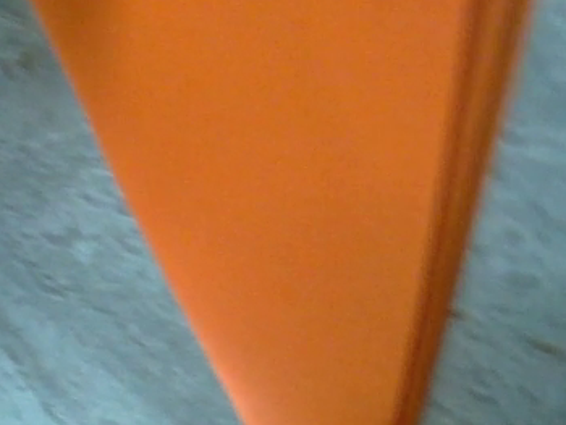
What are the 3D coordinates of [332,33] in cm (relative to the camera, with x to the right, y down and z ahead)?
(0.6, -2.2, 8.2)

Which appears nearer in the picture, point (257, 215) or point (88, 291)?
point (257, 215)

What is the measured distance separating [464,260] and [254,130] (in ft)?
0.109

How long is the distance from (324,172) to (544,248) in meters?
0.025

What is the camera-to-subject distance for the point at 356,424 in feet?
0.286

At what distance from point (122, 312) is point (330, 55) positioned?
0.062m

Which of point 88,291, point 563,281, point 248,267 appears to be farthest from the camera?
point 88,291

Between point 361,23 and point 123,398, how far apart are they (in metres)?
0.081

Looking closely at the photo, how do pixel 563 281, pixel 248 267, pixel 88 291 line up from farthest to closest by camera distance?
pixel 88 291, pixel 248 267, pixel 563 281

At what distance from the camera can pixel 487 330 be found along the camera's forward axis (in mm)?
77

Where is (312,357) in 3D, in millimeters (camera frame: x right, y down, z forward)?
(4, 21, 90)

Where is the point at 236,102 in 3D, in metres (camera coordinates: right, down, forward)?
(-0.007, -0.015, 0.092)

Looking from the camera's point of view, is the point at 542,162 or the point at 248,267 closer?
the point at 542,162

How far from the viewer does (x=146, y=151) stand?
10.5 cm

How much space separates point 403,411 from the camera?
0.083 meters

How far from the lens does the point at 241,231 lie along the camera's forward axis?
0.094 meters

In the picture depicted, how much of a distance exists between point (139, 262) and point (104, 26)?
4.0 cm

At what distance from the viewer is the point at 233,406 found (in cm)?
10.2

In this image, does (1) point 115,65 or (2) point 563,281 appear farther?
(1) point 115,65

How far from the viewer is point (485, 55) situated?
73mm

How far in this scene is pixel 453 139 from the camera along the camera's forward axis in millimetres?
75

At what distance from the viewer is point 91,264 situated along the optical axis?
0.390 feet

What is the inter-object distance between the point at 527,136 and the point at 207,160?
0.147 ft
